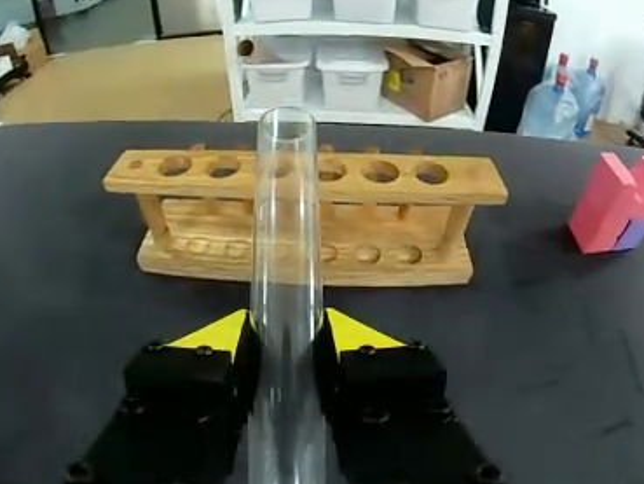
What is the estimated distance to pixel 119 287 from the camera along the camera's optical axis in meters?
0.243

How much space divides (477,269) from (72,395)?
0.296 meters

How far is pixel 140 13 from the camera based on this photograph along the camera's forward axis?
8.863 ft

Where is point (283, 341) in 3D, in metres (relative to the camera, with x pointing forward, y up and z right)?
(0.098, -0.027, -0.010)

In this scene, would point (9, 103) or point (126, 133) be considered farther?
point (9, 103)

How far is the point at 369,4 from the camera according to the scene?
3.881 feet

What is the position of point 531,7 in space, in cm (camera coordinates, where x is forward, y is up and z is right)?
(126.1, 103.0, 101.6)

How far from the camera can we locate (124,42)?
9.546 feet

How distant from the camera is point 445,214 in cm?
27.9

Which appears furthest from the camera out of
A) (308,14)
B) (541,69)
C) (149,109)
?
(149,109)

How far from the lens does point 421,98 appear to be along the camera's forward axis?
1477 millimetres

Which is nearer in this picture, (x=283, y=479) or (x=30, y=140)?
(x=283, y=479)

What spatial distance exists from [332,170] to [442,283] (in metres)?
0.117

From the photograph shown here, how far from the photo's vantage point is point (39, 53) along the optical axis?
2.590 meters

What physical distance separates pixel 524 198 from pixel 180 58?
2.948m

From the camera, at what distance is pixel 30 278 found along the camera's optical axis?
238mm

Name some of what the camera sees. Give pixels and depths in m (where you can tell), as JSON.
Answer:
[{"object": "wooden rack", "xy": [360, 193], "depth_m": 0.195}, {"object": "test tube", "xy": [283, 262]}, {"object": "pink block", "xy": [613, 203], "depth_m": 0.227}]

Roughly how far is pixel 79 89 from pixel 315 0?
204.9 cm
